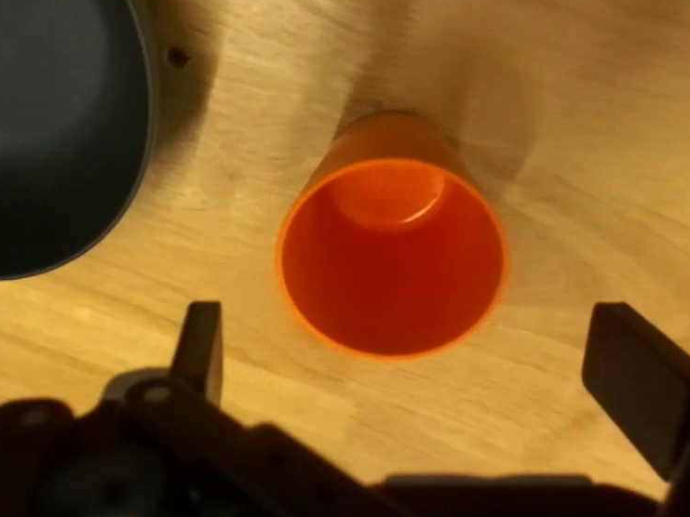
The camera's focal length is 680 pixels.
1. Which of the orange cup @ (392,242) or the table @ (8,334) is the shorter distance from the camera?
the orange cup
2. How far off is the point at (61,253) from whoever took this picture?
roughly 268 mm
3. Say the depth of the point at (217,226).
roughly 322 mm
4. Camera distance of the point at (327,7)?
roughly 271 mm
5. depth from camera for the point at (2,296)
roughly 351 mm
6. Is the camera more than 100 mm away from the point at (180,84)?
yep
